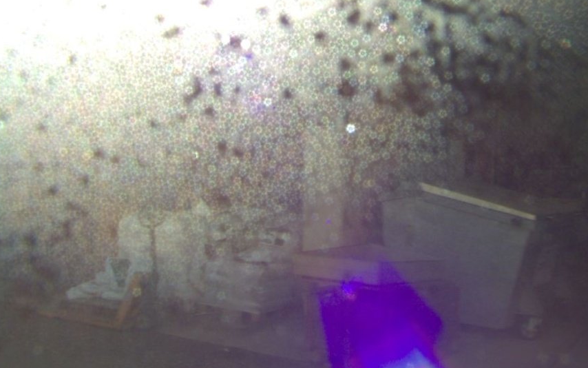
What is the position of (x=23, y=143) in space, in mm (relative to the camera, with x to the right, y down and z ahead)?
(-3708, -532, 9239)

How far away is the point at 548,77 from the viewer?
17.8 meters

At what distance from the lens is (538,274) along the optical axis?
22.1 ft

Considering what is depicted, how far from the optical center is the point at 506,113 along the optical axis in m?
19.1

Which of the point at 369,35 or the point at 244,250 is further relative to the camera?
the point at 369,35

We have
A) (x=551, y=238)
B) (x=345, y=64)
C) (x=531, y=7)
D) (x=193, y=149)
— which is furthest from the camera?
(x=345, y=64)

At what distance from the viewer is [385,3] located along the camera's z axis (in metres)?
13.3

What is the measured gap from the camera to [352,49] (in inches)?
657

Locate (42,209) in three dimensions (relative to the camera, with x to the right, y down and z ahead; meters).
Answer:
(-3.34, 0.33, 8.99)

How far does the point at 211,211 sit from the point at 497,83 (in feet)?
43.7

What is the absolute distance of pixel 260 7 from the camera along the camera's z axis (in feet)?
46.4

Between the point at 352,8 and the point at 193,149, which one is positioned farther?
the point at 352,8

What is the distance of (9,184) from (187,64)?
10.8 metres

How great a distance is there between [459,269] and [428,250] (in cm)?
35

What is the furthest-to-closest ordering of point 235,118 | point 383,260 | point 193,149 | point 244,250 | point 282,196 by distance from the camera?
point 282,196 > point 235,118 > point 193,149 > point 244,250 > point 383,260

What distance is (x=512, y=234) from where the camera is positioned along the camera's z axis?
6.28m

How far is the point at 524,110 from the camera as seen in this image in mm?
18810

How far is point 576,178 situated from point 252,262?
36.9 feet

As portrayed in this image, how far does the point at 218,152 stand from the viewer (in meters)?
9.58

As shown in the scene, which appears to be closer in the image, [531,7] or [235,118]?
[235,118]

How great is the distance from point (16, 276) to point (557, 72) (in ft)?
46.1

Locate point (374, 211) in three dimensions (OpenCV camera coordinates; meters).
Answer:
(0.89, 0.29, 7.50)

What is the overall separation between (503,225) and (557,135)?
43.4ft
